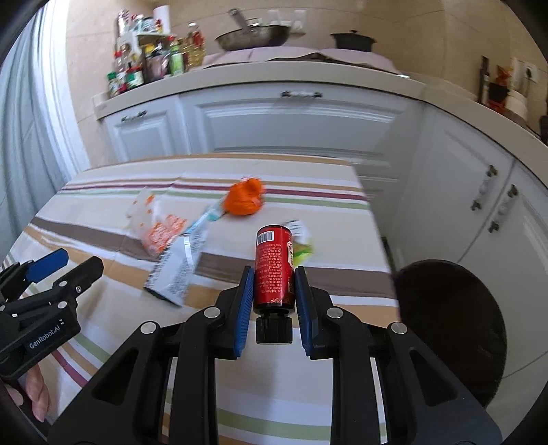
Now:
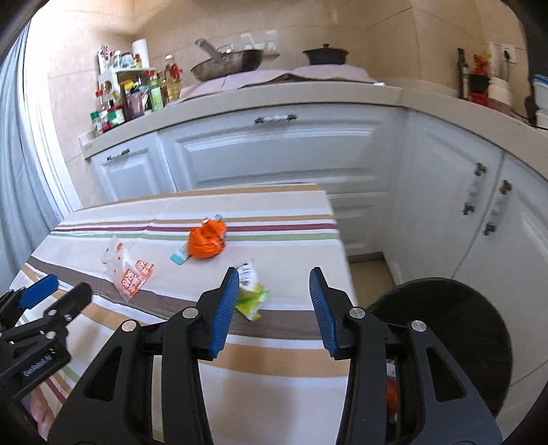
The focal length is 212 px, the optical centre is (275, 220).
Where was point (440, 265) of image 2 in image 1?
[443, 256]
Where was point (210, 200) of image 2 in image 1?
[239, 163]
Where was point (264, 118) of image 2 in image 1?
[290, 92]
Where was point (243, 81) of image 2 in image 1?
[271, 55]
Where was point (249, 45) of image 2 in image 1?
[276, 21]
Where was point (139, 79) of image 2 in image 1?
[159, 44]
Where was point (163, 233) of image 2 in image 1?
[191, 191]
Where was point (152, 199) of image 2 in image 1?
[175, 159]
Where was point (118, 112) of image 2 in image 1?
[137, 74]
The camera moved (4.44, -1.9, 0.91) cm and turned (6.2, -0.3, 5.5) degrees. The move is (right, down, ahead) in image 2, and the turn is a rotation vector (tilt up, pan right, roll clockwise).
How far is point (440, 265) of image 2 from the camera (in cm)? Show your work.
Match in image 1: (443, 256)
Lens distortion: too large to triangulate
Depth ≈ 43.1 cm
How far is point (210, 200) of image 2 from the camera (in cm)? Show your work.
Match in image 1: (239, 163)
Lens distortion: small
Without the rotation = (239, 163) rotated by (-6.2, 0.3, -5.5) degrees = (237, 191)
Parallax in x = 237 − 210 = 27 px
Pixels from centre = 237 − 275 = -38 px
Depth = (focal length × move right − pixels from centre × move ahead) / parallax = (212 × 4.44 − (-38) × 0.91) / 27 = (941.28 − (-34.58)) / 27 = 975.86 / 27 = 36.1 cm
